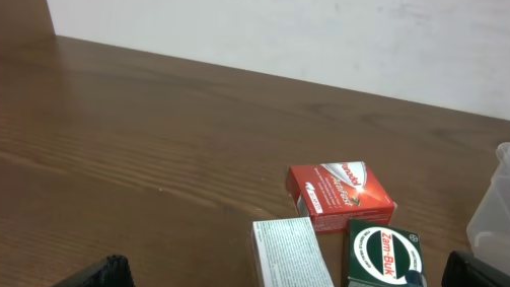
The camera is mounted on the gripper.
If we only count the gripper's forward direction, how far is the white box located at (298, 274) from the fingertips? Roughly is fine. 11 centimeters.
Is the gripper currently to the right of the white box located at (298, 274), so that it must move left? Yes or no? No.
